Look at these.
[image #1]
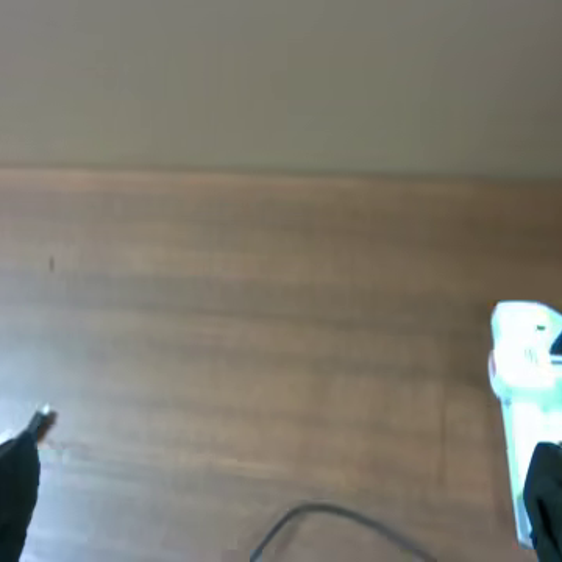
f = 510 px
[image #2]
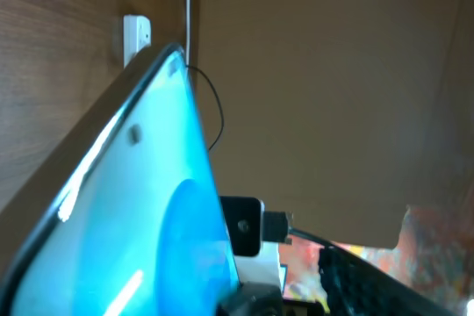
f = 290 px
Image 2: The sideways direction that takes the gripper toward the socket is left.
